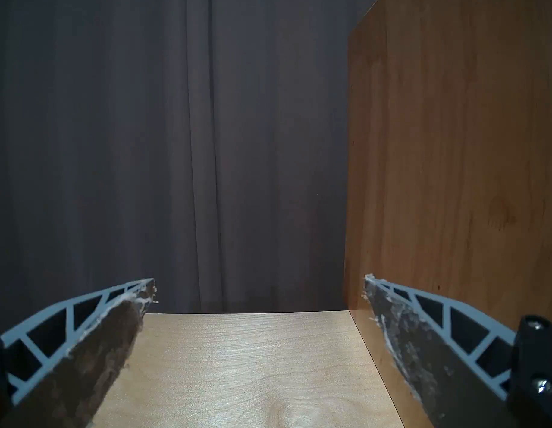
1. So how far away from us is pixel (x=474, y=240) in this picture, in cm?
16
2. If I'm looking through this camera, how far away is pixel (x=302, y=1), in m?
0.83
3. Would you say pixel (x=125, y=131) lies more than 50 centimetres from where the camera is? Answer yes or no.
yes
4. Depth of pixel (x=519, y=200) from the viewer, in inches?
5
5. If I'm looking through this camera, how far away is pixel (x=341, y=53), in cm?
86
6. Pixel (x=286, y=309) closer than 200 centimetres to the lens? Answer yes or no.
yes
